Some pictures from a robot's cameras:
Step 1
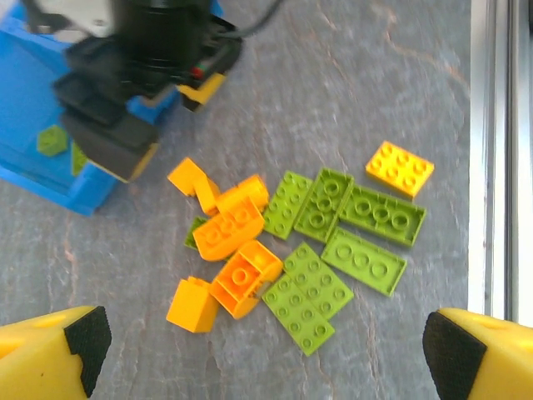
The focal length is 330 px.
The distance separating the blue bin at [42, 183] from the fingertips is 14 inches.
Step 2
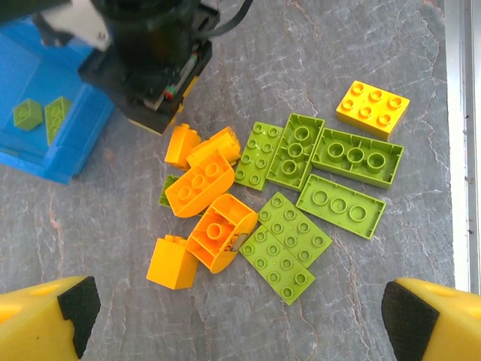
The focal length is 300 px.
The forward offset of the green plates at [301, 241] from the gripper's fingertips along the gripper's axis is 5 inches.
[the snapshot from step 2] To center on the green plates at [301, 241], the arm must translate right.
